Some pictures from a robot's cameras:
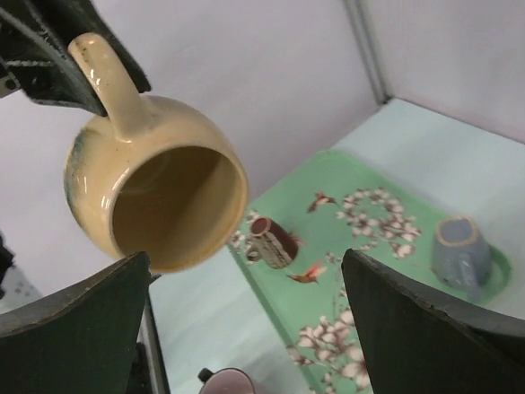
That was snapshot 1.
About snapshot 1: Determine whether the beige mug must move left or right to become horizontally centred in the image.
Right.
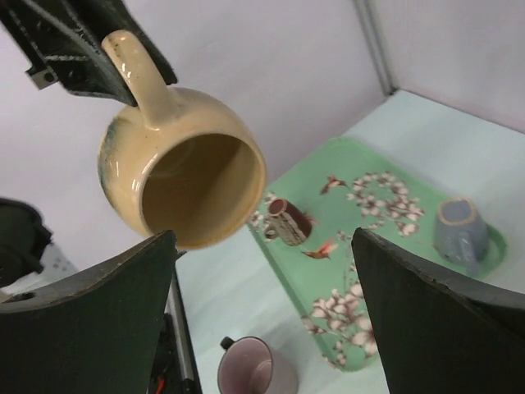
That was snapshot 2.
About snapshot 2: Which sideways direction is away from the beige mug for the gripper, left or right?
Right.
